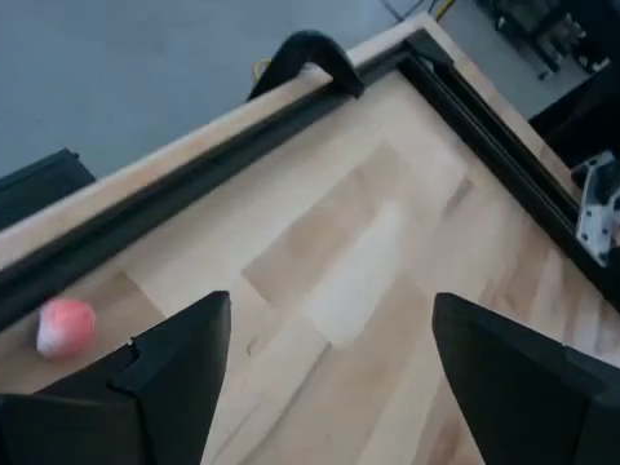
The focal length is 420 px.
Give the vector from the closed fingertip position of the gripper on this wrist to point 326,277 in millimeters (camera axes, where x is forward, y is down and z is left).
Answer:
(187, 11, -5)

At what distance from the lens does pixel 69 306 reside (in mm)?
188

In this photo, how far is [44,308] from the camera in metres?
0.194

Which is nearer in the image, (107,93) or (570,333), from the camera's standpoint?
(570,333)

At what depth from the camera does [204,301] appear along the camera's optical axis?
0.317 feet

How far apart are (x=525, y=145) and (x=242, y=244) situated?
40.8cm

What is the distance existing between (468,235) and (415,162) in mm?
89

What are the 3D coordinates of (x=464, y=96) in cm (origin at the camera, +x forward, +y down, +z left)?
(50.2, -16.2, -18.2)

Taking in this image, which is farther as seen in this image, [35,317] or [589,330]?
[589,330]

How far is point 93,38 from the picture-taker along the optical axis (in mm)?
1262

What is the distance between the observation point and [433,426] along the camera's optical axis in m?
0.300

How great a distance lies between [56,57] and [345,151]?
1178 millimetres

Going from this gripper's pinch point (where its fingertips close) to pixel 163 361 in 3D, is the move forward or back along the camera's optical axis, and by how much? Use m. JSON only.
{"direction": "back", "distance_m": 0.043}

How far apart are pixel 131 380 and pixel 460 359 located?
0.068 metres

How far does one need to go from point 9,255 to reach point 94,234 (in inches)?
1.61

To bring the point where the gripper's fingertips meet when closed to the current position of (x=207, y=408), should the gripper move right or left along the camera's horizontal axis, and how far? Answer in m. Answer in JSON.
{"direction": "left", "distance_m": 0.028}

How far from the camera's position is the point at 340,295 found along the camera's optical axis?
0.297 metres

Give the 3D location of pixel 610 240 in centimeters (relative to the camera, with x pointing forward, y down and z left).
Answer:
(51.0, 1.0, -36.0)

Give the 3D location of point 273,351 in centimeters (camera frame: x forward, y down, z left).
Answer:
(25.3, 7.3, 2.3)

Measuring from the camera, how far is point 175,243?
0.247m

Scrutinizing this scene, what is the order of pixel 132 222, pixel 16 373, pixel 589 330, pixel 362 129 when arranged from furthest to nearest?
1. pixel 589 330
2. pixel 362 129
3. pixel 132 222
4. pixel 16 373

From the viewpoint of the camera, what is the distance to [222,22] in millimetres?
1607

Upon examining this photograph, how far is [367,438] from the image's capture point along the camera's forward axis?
26.6 cm

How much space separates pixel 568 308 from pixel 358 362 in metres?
0.307

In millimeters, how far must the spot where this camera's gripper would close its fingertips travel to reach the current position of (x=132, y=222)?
151

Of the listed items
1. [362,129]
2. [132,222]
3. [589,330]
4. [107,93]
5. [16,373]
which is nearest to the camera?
[16,373]

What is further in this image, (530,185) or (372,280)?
(530,185)
